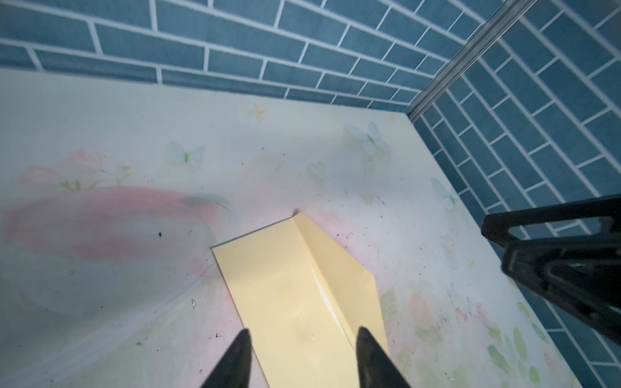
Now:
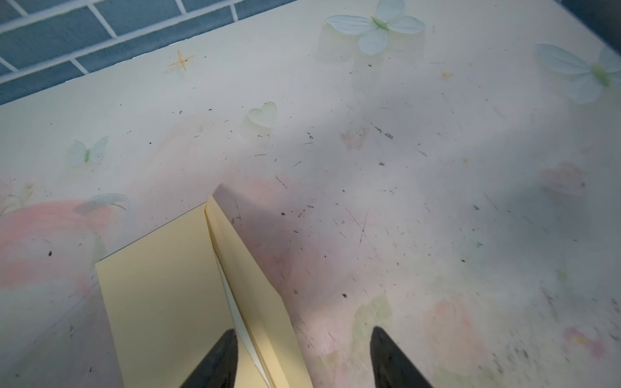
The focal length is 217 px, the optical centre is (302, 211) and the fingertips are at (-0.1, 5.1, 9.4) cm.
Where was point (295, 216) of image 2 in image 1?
[344, 238]
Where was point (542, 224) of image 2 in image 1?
[443, 260]
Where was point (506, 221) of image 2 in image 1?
[431, 257]
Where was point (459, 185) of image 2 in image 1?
[413, 236]
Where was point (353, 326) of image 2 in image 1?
[381, 304]
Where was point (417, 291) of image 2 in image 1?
[404, 287]
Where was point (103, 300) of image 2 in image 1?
[224, 279]
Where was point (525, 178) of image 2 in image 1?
[435, 238]
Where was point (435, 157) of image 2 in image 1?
[402, 219]
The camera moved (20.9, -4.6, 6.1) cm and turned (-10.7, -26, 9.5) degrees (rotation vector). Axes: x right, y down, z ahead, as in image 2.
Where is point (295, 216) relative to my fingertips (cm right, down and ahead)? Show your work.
In image 1: (344, 238)
Lens distortion: small
With the camera's turn undone = (344, 238) rotated by (10.7, 26, -9.5) degrees = (466, 180)
Parallax in x = 466 − 295 = 171 px
Pixels from centre = 466 − 302 = 164 px
Depth = (focal length × move right − pixels from centre × move ahead) ÷ parallax = (217 × 20.9 − 164 × 6.1) ÷ 171 = (4535.3 − 1000.4) ÷ 171 = 3534.9 ÷ 171 = 20.7 cm
Right of the camera = (x − centre x) × depth ÷ focal length = (295 − 302) × 20.7 ÷ 217 = -0.7 cm
Down from the camera = (y − centre y) × depth ÷ focal length = (216 − 211) × 20.7 ÷ 217 = 0.5 cm
Offset = (right, down, depth) − fingertips = (-0.7, 0.5, 20.7) − (-0.1, 5.1, 9.4) = (-0.6, -4.6, 11.3) cm
Is that point where the fingertips would close? no
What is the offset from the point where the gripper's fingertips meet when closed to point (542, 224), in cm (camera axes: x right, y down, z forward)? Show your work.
In image 1: (443, 260)
Lens distortion: small
With the camera's turn undone = (443, 260) rotated by (10.7, 26, -9.5) degrees = (664, 186)
Parallax in x = 664 − 542 = 122 px
Pixels from centre = 664 − 302 = 362 px
Depth = (focal length × move right − pixels from centre × move ahead) ÷ parallax = (217 × 20.9 − 362 × 6.1) ÷ 122 = (4535.3 − 2208.2) ÷ 122 = 2327.1 ÷ 122 = 19.1 cm
Right of the camera ≈ 21.2 cm
Down from the camera ≈ 1.0 cm
Offset = (right, down, depth) − fingertips = (21.2, 1.0, 19.1) − (-0.1, 5.1, 9.4) = (21.3, -4.1, 9.7) cm
Is that point where the fingertips would close? no
